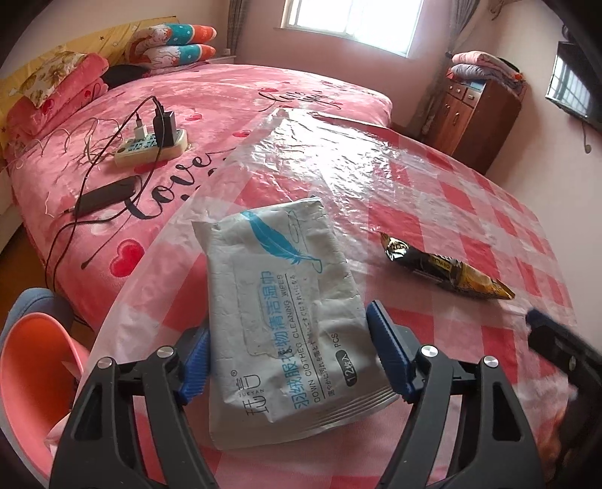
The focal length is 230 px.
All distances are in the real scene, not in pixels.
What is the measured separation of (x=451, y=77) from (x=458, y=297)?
219.7cm

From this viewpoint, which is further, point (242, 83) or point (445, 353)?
point (242, 83)

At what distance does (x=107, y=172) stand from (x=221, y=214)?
408mm

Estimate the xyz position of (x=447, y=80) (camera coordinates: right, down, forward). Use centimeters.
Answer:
(140.2, -154.8, 139.6)

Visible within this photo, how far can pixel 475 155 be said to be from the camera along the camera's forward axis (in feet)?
3.667

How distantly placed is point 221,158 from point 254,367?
39.5 cm

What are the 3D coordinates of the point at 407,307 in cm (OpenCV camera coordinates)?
(7.6, 4.3, 14.4)

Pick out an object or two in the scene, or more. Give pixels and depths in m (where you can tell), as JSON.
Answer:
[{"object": "pink bed", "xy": [226, 98], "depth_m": 0.653}, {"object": "power strip", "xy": [151, 146], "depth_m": 0.380}, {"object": "red-and-white checked table", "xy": [488, 210], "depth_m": 0.265}, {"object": "pink bin", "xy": [34, 372]}, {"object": "dark phone", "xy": [104, 195], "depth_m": 0.299}, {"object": "wooden cabinet", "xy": [478, 113]}]

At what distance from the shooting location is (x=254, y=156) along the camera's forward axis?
0.238m

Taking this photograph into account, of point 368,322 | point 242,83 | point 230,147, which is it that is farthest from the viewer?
point 242,83

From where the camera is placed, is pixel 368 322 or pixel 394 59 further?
pixel 394 59

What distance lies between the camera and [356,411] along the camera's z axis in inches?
3.33

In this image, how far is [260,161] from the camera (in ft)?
0.763

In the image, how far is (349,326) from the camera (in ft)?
0.348

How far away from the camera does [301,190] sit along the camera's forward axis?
0.682 feet

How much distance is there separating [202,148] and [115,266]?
30.9cm

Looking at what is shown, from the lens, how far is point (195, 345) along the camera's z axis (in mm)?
80

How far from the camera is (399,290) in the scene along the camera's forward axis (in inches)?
6.02
